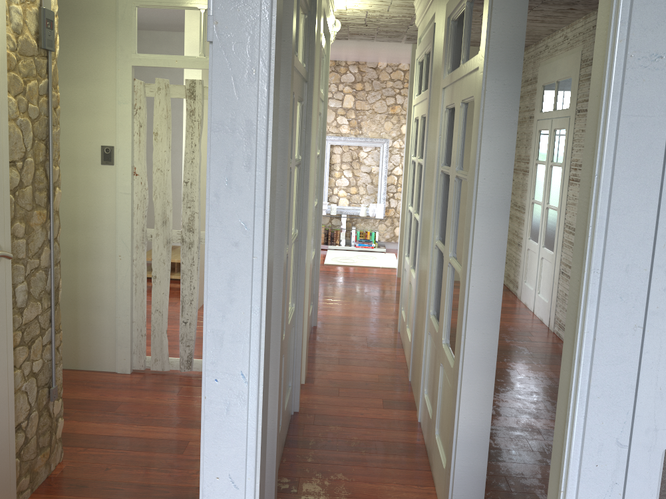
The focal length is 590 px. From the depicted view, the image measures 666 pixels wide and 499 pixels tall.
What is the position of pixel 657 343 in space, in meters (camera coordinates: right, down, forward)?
(0.68, 0.20, 1.25)

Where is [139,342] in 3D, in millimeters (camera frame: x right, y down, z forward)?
(-1407, 677, 4325)

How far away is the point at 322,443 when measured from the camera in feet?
11.5

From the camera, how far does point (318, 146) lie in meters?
5.18

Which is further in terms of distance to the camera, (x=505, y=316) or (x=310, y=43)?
(x=505, y=316)

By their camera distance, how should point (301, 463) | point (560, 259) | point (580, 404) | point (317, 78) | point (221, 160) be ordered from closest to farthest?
1. point (221, 160)
2. point (580, 404)
3. point (301, 463)
4. point (317, 78)
5. point (560, 259)

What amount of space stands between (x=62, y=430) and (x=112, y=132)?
1932 millimetres

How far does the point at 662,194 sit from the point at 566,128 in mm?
4815

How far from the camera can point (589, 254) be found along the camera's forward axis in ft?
4.05

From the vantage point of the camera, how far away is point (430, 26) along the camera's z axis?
14.7 feet

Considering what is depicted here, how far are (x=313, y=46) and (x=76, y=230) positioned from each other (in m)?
2.13

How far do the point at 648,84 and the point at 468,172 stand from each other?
5.06 feet

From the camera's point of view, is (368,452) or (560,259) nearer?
(368,452)

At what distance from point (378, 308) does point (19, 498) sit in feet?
13.3

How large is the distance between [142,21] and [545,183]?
192 inches

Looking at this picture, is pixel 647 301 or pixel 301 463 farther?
pixel 301 463

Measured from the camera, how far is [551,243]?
596 cm

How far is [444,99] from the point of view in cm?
342

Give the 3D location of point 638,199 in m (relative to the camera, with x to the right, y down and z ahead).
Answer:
(0.61, -0.10, 1.18)

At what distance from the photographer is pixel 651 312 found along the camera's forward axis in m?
1.23

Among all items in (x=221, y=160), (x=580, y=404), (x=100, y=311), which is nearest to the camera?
(x=221, y=160)

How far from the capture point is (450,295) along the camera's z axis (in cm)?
304

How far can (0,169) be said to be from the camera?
93.0 inches
